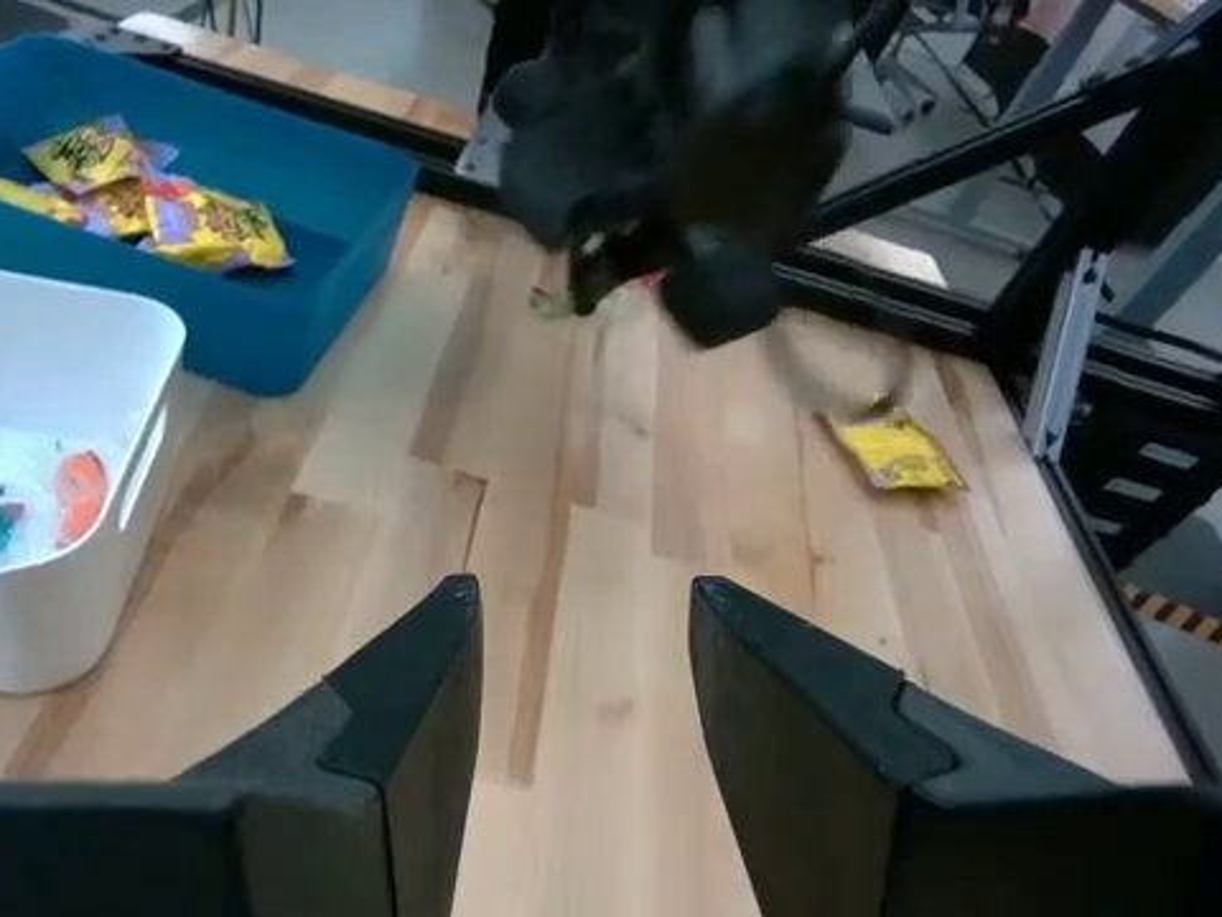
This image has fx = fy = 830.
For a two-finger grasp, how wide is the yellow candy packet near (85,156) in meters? 0.058 metres.
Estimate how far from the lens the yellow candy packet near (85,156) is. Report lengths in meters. 0.504 metres.
